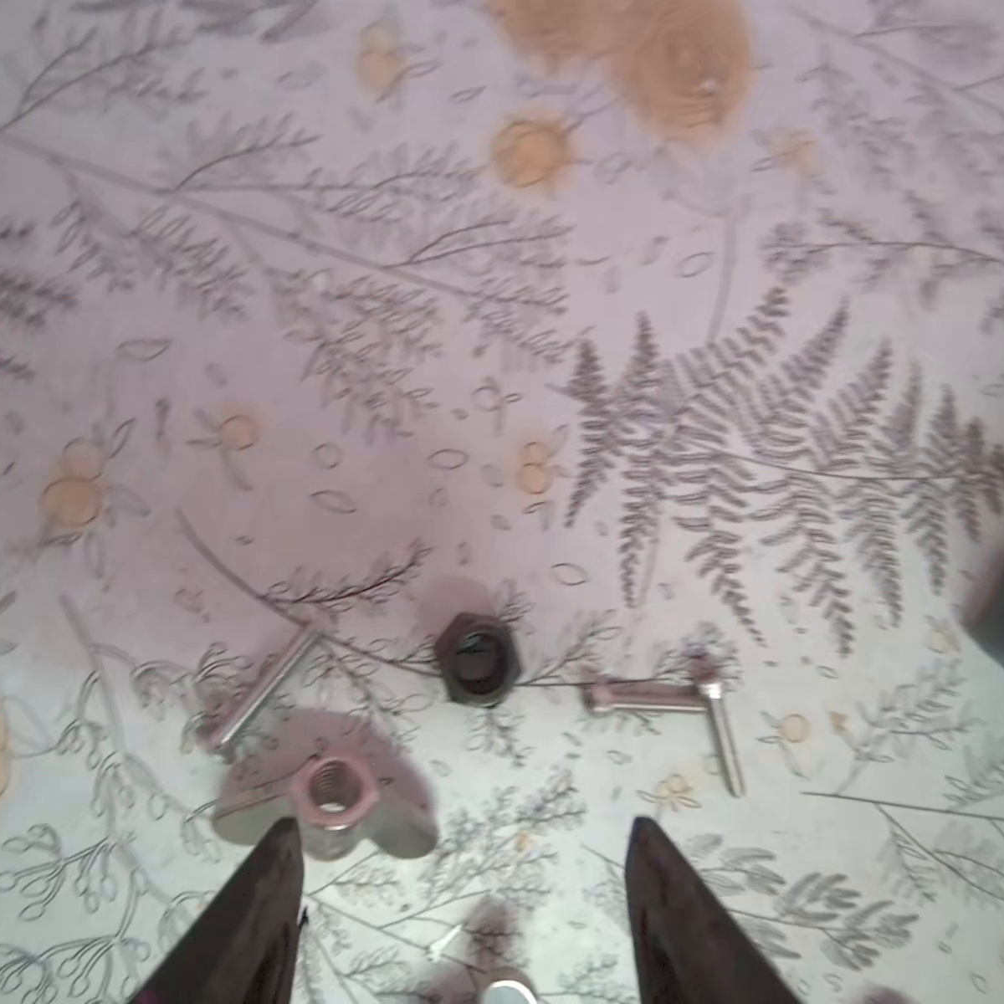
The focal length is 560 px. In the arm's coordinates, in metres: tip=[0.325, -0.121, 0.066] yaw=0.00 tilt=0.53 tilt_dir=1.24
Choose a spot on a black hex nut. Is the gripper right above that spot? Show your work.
Black hex nut: pixel (476, 653)
Spot straight below the gripper: (432, 726)
Gap right in the picture ≈ 0.011 m
Gap up in the picture ≈ 0.019 m
Picture right, in the arm's axes = (cos(yaw), sin(yaw)) = (cos(0.00), sin(0.00)) = (1.000, 0.000)
Picture up, in the arm's axes = (-sin(yaw), cos(yaw)) = (0.000, 1.000)
Move = gap right · picture right + gap up · picture up = 0.011 · (1.000, 0.000) + 0.019 · (0.000, 1.000) = (0.011, 0.019) m
Target = tip + move = (0.325, -0.121) + (0.011, 0.019) = (0.336, -0.102) m
Distance to move = √(0.011² + 0.019²) = 0.022 m
Lined up (within 0.02 m)? 0.022 ≥ 0.02, so no
